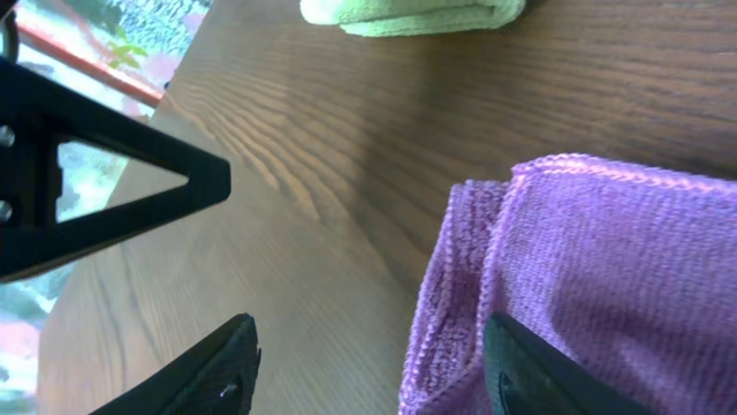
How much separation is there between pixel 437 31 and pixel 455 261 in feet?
0.535

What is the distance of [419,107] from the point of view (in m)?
0.220

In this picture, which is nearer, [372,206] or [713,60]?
[713,60]

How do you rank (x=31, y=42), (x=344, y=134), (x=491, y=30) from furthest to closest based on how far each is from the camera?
(x=31, y=42) → (x=344, y=134) → (x=491, y=30)

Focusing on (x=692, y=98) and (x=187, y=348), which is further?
(x=187, y=348)

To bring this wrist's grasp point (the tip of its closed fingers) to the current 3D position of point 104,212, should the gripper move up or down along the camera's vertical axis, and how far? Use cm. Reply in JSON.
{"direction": "up", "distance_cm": 3.3}

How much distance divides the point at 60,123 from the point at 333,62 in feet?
0.715

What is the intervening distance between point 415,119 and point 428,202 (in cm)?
5.5

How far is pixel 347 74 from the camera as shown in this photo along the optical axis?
0.281 metres

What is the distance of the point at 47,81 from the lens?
10.9cm

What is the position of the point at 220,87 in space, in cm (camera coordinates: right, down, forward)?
(-17.7, -14.5, 45.4)

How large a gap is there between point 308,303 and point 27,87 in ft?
0.540

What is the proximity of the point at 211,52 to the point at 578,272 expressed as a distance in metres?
0.561

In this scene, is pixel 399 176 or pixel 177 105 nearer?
pixel 399 176

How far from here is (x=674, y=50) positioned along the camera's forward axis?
14.0 cm

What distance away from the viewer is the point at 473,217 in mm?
119

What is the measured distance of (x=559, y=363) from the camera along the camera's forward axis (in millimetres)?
66

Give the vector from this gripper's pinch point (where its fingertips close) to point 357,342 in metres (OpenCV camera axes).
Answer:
(-0.004, 0.036, 0.098)

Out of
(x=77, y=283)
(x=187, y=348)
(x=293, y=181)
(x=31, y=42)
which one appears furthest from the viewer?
(x=31, y=42)

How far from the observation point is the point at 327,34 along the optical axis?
0.322 meters

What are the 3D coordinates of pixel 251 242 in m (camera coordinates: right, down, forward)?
(-0.088, 0.029, 0.291)

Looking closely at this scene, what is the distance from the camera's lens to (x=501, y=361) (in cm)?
8.4

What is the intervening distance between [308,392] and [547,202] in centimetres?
16.6

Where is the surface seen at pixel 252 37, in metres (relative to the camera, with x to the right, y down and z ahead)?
(-0.133, -0.199, 0.440)

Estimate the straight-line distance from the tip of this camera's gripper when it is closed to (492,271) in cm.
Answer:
4.4

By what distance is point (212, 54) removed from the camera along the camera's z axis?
51.8cm

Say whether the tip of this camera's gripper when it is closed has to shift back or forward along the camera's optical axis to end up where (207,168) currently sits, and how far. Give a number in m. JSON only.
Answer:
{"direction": "forward", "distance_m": 0.043}
